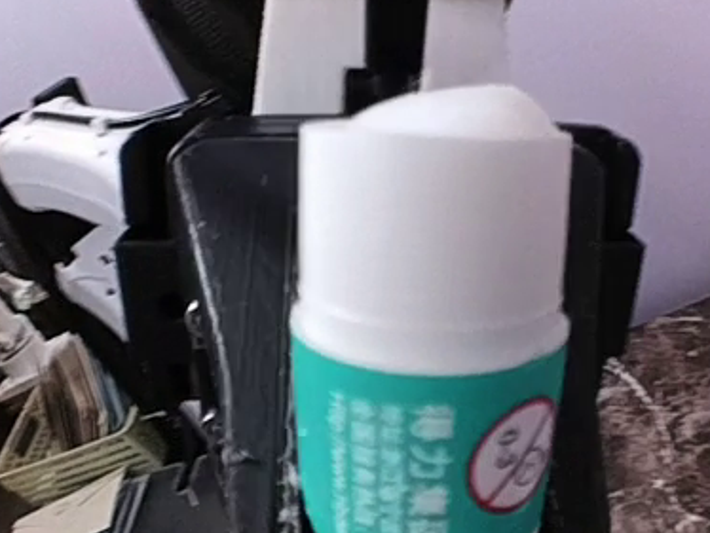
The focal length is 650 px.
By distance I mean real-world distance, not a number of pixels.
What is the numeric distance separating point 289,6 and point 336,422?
92 mm

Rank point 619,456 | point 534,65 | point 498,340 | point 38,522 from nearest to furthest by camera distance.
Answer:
point 498,340 → point 619,456 → point 534,65 → point 38,522

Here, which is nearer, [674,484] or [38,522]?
[674,484]

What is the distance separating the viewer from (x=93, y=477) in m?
0.758

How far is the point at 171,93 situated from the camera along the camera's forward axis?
54.4 cm

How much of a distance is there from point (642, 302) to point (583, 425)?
0.591 meters

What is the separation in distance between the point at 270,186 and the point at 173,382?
5.9 centimetres

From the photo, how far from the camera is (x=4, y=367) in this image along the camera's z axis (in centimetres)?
115.7

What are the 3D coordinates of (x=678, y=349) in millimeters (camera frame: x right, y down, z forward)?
(280, 72, 513)

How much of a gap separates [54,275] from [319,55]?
1.168ft

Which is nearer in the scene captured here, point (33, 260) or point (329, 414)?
point (329, 414)

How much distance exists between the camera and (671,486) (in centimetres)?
40.8

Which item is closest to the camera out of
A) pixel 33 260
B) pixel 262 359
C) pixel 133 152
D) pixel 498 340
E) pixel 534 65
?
pixel 498 340

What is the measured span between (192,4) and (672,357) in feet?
1.615

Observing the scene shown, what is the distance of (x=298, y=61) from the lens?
12.1 centimetres

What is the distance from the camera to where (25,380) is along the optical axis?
1132mm

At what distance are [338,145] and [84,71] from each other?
0.573m

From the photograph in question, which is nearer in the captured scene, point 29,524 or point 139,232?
point 139,232

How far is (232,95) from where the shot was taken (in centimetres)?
17.2

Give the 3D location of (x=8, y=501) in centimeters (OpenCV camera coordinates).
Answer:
(-152.7, 100.1, 244.2)

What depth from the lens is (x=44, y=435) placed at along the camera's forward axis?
0.896m

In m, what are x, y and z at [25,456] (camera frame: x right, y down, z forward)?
(-0.485, 0.270, 0.842)

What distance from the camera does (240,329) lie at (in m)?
0.073
